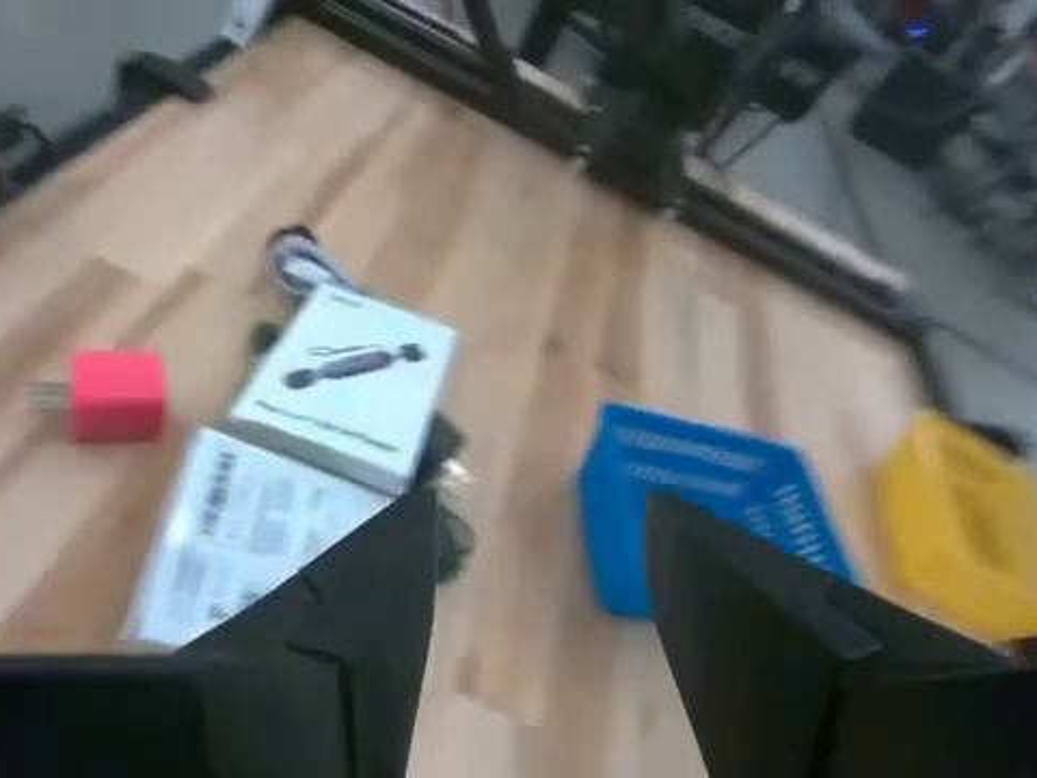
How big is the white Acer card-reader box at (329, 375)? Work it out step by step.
Actual size ≈ 8.6 cm
Edge pixels: (268, 353), (431, 414)
Size in pixels = √((431 − 268)² + (414 − 353)²) = 174 px
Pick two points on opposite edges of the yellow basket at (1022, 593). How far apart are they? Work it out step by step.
Actual size ≈ 17.0 cm
Edge pixels: (930, 413), (1008, 637)
Size in pixels = √((1008 − 930)² + (637 − 413)²) = 237 px
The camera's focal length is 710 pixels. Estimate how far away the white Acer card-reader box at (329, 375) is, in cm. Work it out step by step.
Depth = focal length × actual size / size in pixels = 710 × 8.6 / 174 = 35.1 cm
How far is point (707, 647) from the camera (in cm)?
8.4
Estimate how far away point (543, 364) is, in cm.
49.4
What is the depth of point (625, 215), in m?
0.690
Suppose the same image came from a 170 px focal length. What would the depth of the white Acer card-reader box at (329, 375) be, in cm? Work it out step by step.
Depth = focal length × actual size / size in pixels = 170 × 8.6 / 174 = 8.4 cm
